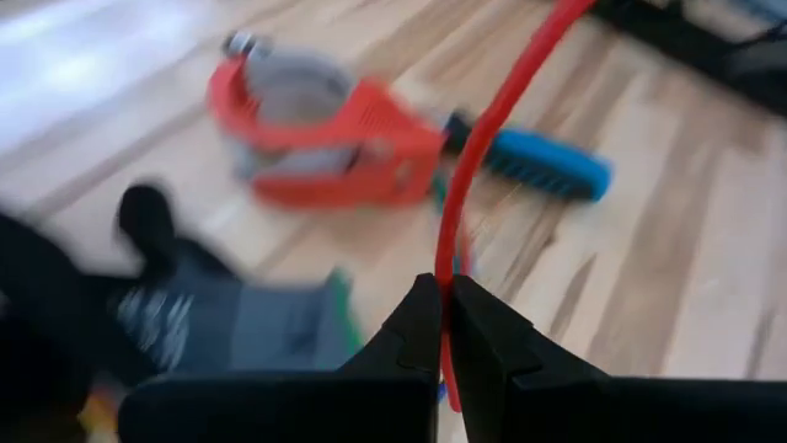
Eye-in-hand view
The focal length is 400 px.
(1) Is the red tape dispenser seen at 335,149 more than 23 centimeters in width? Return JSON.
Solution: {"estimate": false}
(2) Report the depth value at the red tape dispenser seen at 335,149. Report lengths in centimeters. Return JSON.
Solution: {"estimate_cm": 21.1}
